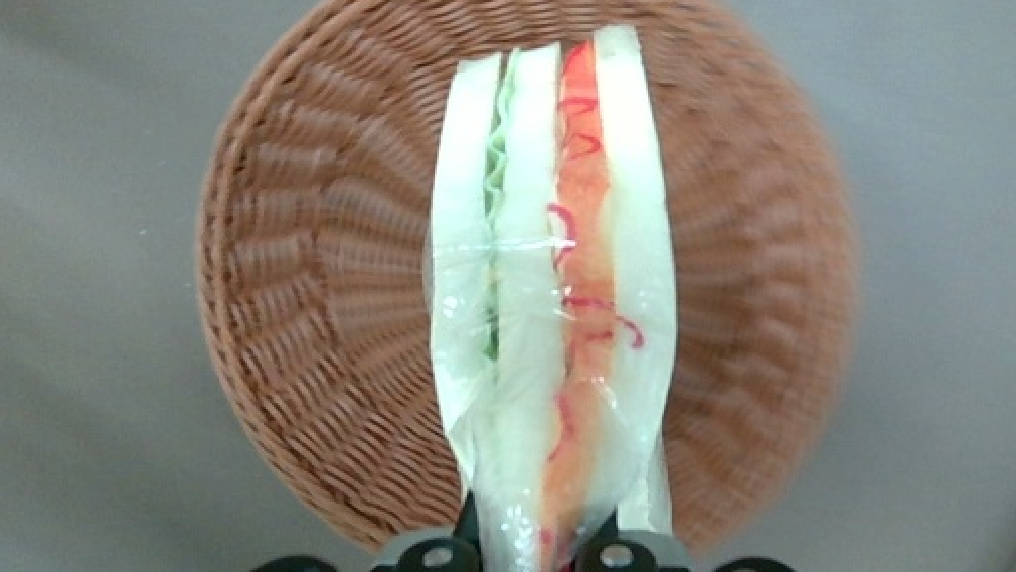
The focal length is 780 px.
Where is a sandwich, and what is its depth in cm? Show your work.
Position in the image: (556, 315)
Edges: (436, 376), (673, 367)
Size in pixels = √((673 - 436)² + (376 - 367)²) = 237 px
Real size ≈ 4.3 cm
Depth = focal length · real size / size in pixels = 780 · 4.3 / 237 = 14.2 cm
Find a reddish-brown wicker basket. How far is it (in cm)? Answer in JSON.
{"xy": [322, 216], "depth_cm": 39.0}
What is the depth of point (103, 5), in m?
0.397
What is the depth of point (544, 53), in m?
0.186
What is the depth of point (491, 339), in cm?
14.2
